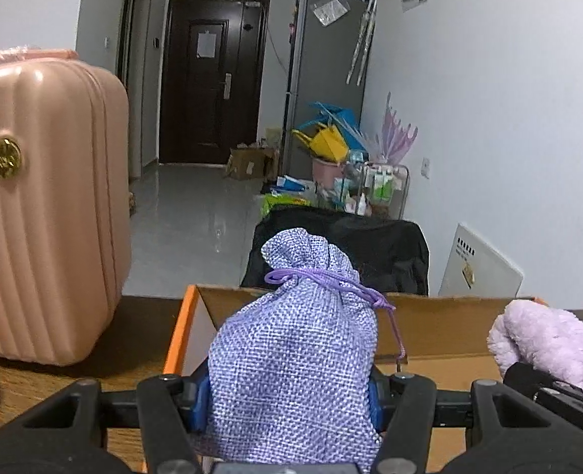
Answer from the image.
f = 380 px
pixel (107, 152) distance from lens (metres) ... 0.261
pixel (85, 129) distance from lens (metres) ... 0.218
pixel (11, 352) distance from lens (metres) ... 0.234
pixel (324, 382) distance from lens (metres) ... 0.112
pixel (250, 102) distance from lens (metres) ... 4.333
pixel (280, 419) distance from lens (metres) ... 0.108
